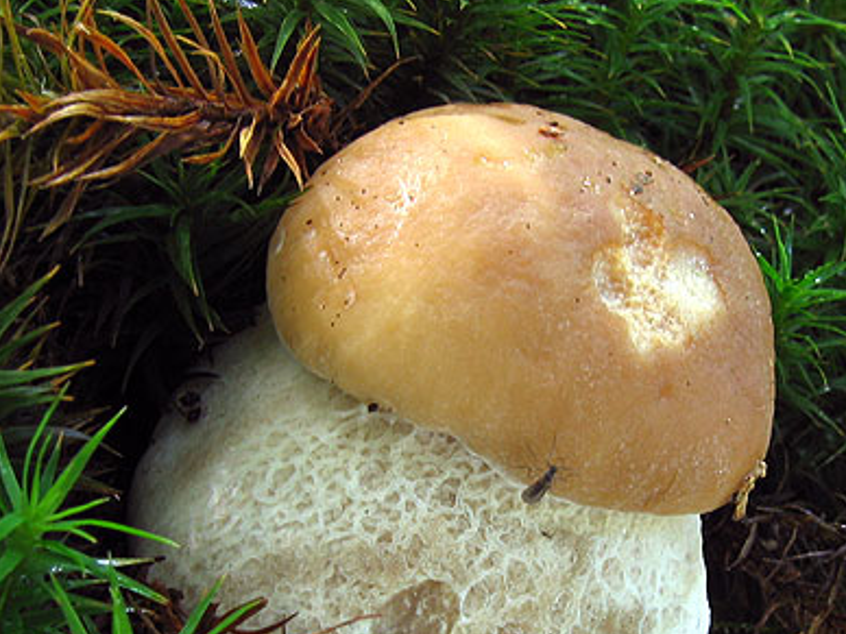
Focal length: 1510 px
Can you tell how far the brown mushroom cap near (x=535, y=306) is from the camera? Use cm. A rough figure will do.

16 cm

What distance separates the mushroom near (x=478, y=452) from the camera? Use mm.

164 mm

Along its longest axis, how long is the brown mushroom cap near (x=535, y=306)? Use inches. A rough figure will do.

2 in

